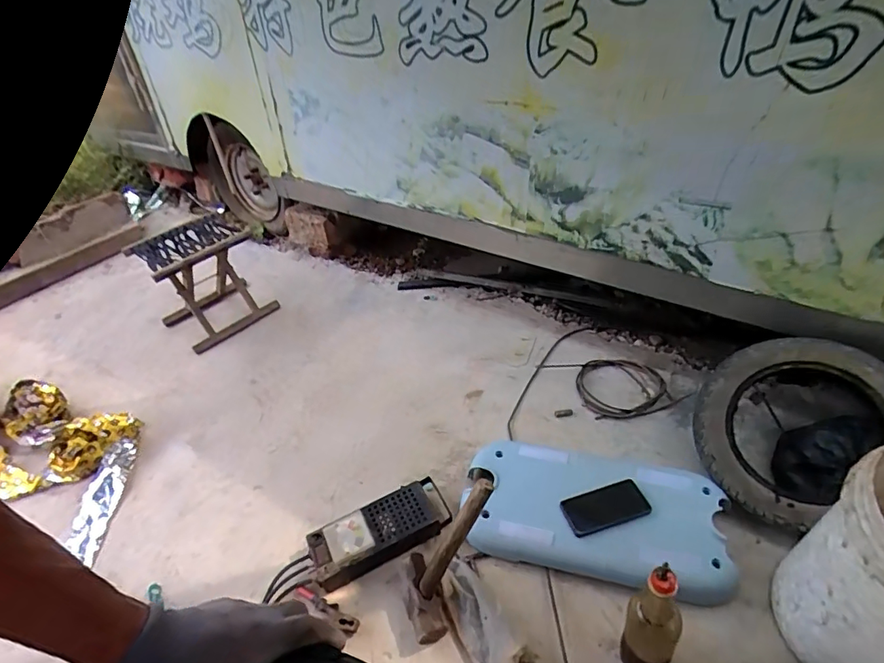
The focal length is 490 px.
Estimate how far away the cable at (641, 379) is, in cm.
126.3
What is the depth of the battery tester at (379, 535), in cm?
98.9
